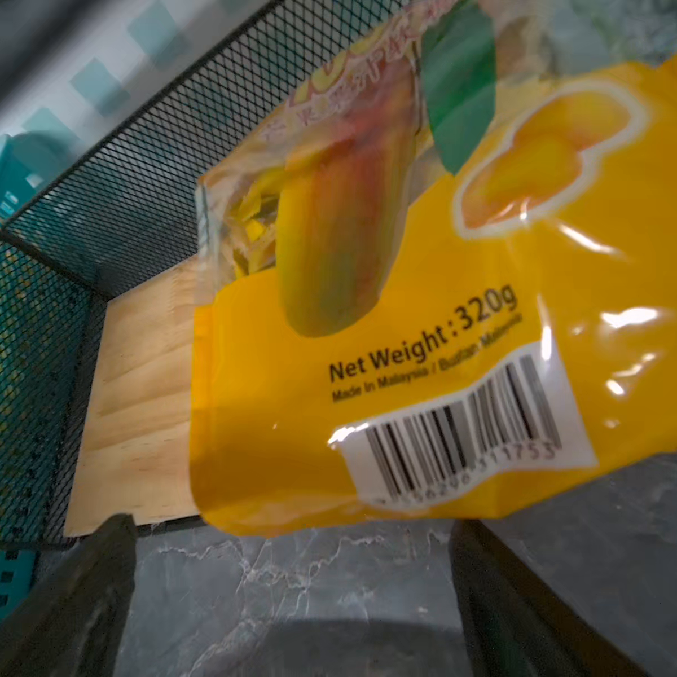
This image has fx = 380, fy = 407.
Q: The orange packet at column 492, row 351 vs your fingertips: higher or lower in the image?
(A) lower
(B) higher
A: (B) higher
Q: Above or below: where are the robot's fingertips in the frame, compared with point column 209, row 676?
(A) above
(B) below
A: (A) above
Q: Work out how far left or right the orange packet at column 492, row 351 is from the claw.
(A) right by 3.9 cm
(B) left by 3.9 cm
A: (A) right by 3.9 cm
